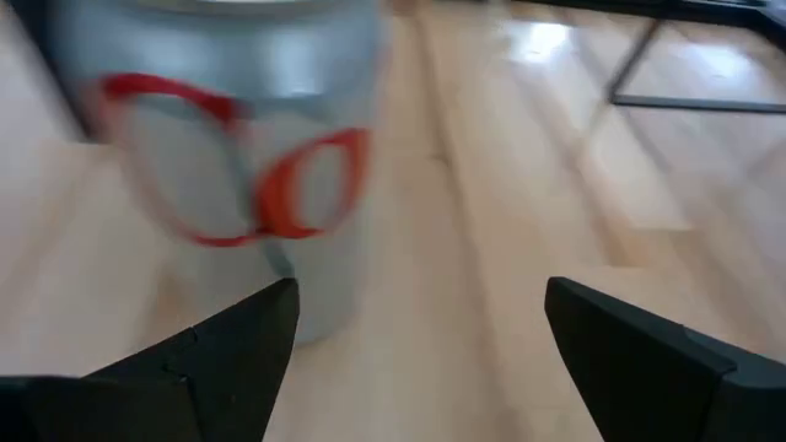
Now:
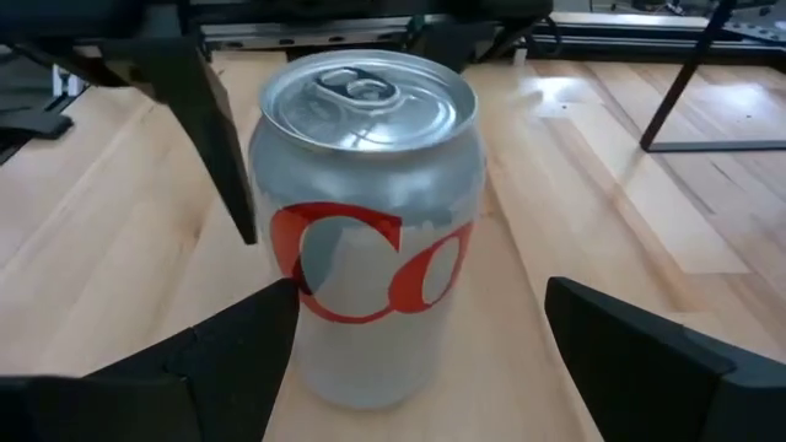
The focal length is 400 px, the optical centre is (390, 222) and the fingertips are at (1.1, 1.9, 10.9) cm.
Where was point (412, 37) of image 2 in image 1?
out of view
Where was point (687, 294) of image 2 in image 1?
[629, 248]
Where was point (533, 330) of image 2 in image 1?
[468, 278]
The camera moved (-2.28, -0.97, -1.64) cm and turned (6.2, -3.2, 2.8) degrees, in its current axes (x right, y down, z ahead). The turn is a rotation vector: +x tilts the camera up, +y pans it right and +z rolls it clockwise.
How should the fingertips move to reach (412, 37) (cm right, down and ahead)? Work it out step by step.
Same point in image 1: out of view, so can't triangulate
Depth ≈ 14.8 cm
Right of the camera = (x - centre x) × depth / focal length = (412 - 390) × 14.8 / 400 = 0.8 cm
Down from the camera = (y - centre y) × depth / focal length = (37 - 222) × 14.8 / 400 = -6.8 cm
From the fingertips = (right, down, depth) - fingertips = (0.8, -6.8, 14.8) - (1.1, 1.9, 10.9) = (-0.3, -8.7, 3.9) cm
Between the fingers? no
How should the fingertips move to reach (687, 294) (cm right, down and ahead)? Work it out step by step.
Same point in image 1: (629, 248)
Lens distortion: small
Without the rotation = (629, 248) rotated by (-6.2, 3.2, -2.8) degrees = (666, 281)
Parallax in x = 666 - 687 = -21 px
Pixels from centre = 666 - 390 = 276 px
Depth = (focal length × move right - pixels from centre × move ahead) / parallax = (400 × (-2.28) - 276 × (-1.64)) / (-21) = (-912 - (-452.64)) / (-21) = -459.36 / (-21) = 21.9 cm
Right of the camera ≈ 16.5 cm
Down from the camera ≈ 3.9 cm
From the fingertips = (right, down, depth) - fingertips = (16.5, 3.9, 21.9) - (1.1, 1.9, 10.9) = (15.4, 2.0, 11.0) cm
Between the fingers? no
